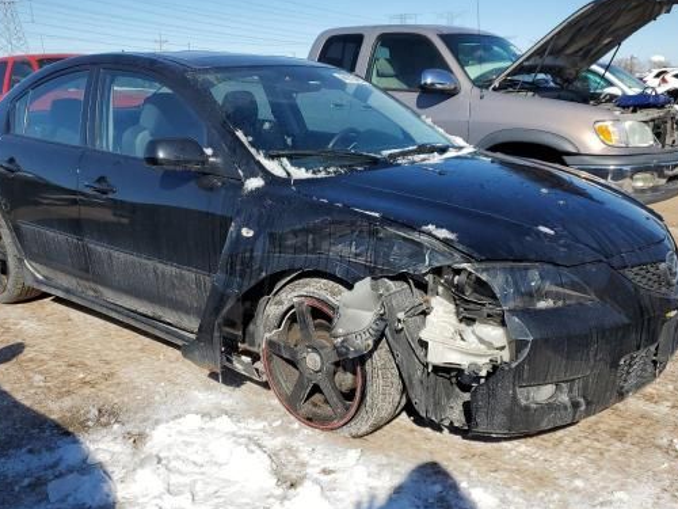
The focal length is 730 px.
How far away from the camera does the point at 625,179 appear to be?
6.05 m

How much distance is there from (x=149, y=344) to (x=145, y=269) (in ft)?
2.75

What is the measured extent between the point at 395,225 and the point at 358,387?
2.37 feet

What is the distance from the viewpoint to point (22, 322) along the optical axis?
4934 millimetres

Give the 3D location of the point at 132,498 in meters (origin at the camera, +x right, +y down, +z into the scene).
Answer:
(-0.82, 0.97, 2.84)

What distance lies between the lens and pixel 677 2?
6265 mm

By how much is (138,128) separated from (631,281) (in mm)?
2578

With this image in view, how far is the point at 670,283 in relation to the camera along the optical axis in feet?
10.5

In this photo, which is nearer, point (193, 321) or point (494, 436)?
point (494, 436)

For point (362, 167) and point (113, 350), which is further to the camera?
point (113, 350)

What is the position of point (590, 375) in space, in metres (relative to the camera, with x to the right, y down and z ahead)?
(0.96, 0.46, 2.78)

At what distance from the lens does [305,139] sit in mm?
3673

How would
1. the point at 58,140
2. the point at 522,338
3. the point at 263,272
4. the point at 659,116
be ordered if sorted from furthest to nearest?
the point at 659,116 → the point at 58,140 → the point at 263,272 → the point at 522,338

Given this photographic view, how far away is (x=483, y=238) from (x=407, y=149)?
48.3 inches

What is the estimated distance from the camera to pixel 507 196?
324 centimetres

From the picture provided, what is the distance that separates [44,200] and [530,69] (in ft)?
15.0

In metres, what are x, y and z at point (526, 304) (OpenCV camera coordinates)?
(0.70, 0.19, 2.70)

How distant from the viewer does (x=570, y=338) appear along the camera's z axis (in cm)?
270

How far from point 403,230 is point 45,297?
3596 mm

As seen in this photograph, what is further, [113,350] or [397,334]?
[113,350]

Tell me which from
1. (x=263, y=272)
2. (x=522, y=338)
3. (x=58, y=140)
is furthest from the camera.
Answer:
(x=58, y=140)

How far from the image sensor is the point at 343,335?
9.63ft

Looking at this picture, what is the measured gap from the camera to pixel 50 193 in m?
4.32
